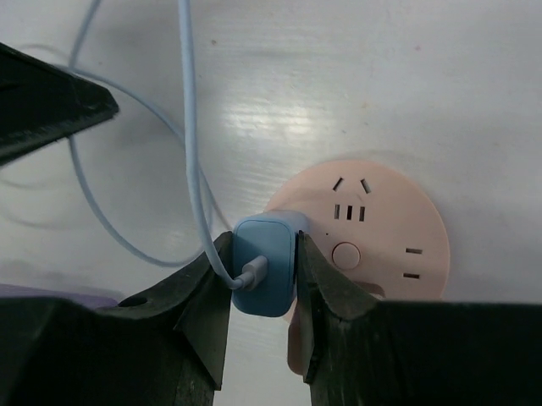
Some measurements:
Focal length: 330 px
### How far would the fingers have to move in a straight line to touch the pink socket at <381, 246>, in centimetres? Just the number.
7.0

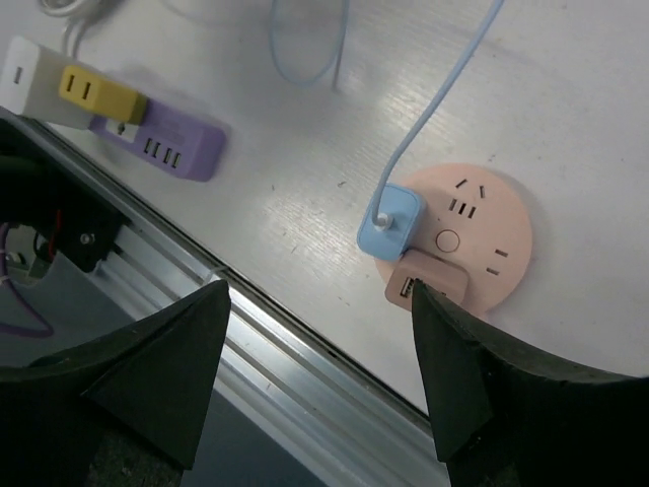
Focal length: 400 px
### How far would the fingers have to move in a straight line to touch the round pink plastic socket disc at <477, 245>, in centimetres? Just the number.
14.1

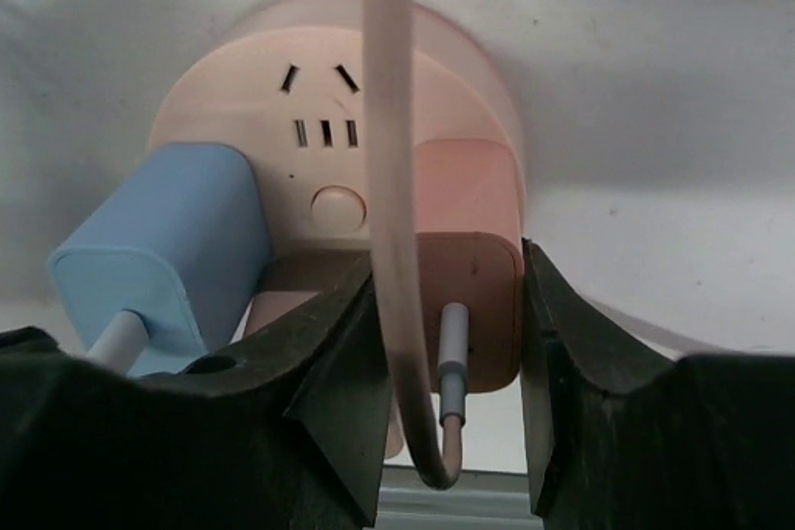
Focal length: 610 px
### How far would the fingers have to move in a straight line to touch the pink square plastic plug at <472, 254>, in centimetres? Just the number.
3.1

